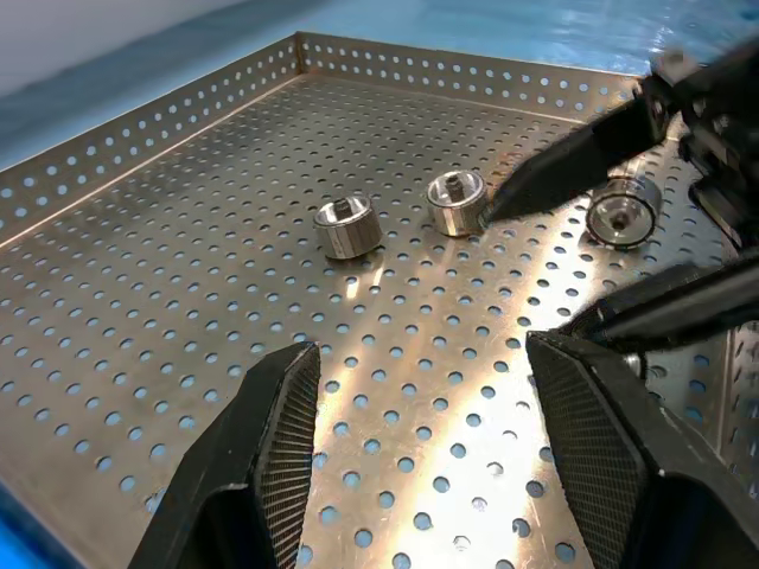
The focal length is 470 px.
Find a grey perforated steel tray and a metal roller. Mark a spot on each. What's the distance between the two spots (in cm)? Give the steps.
Grey perforated steel tray: pixel (161, 261), depth ≈ 29.7 cm
Metal roller: pixel (346, 224), depth ≈ 27.0 cm
Difference across the image ≈ 12.1 cm
Depth difference = 29.7 − 27.0 = 2.7 cm
Straight-line distance = √(difference across the image² + depth difference²) = √(12.1² + 2.7²) = 12.4 cm
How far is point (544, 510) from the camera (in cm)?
17.5
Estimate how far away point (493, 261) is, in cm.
27.5
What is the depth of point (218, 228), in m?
0.319
